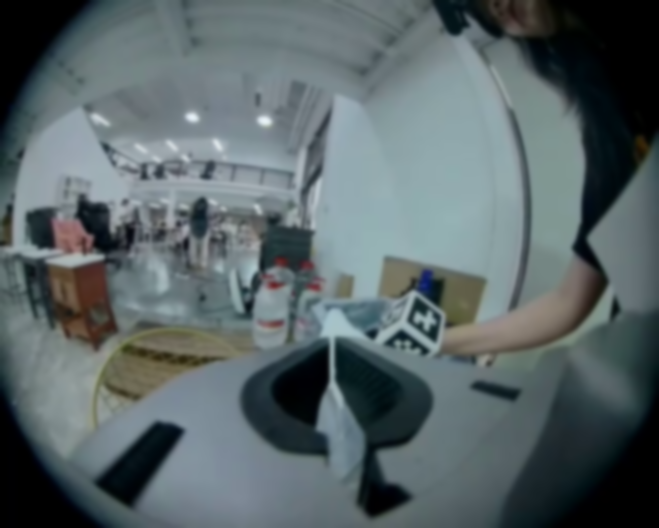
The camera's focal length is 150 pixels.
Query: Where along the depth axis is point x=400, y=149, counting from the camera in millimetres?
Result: 854 millimeters
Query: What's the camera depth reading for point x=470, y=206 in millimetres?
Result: 489 millimeters
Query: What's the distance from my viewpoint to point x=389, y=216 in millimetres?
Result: 964 millimeters
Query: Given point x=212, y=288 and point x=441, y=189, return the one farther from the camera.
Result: point x=212, y=288
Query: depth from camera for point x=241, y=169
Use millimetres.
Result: 5422 millimeters
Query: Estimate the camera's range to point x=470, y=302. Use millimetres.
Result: 467 millimeters
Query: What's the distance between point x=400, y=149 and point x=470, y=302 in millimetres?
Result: 994 millimeters
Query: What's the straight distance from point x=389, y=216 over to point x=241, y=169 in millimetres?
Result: 7058 millimeters
